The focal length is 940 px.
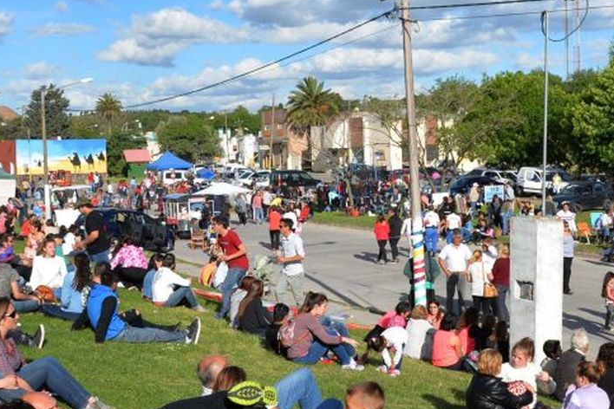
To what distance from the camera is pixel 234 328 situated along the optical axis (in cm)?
1453

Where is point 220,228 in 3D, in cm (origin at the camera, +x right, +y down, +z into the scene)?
(-158, 44, 1761)

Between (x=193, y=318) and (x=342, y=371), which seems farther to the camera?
(x=193, y=318)

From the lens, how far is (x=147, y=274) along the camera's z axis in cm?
1728

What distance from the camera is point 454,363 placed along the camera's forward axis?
13.3 meters

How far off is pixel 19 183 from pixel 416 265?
40232 mm

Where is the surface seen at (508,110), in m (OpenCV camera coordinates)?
(13.43, -6.27, 61.28)

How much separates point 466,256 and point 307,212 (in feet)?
74.4

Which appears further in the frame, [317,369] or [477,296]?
[477,296]

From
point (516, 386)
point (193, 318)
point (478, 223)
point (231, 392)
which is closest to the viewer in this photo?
point (231, 392)

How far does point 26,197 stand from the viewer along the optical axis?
4404 centimetres

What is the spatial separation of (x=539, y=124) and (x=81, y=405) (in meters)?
55.9

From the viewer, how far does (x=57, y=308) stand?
1450 centimetres

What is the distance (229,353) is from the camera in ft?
41.7

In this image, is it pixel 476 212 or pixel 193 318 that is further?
pixel 476 212

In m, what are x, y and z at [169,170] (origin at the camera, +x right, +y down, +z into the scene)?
(-8.00, -2.02, 56.03)

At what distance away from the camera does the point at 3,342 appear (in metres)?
8.23

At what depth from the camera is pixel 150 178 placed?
214 feet

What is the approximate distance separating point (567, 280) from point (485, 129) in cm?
3674

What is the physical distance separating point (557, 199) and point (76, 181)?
35.4 m

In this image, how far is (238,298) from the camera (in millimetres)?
15095

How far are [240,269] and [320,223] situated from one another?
22288 millimetres

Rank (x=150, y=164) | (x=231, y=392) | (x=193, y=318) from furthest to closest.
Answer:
(x=150, y=164)
(x=193, y=318)
(x=231, y=392)
